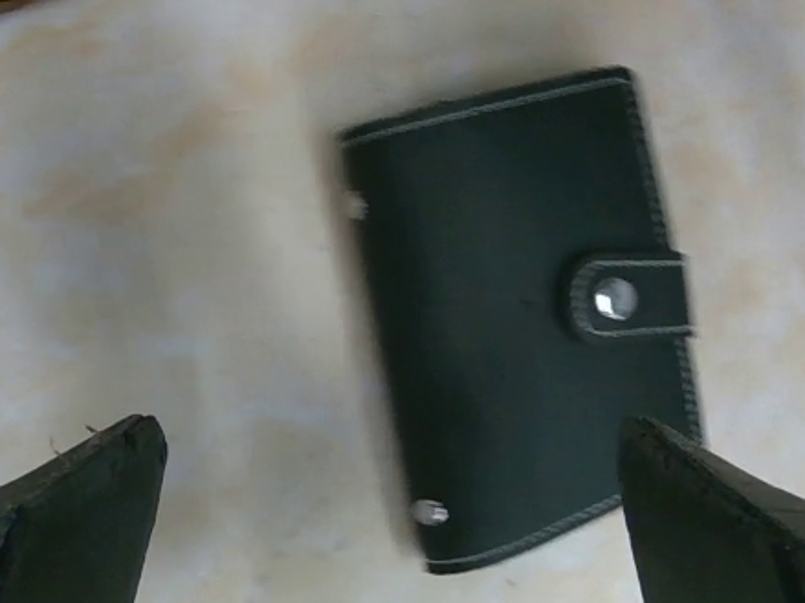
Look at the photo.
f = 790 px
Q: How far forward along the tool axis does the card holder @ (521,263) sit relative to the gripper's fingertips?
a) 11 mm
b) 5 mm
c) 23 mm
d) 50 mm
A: d)
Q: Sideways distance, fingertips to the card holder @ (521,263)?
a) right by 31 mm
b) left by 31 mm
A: a)
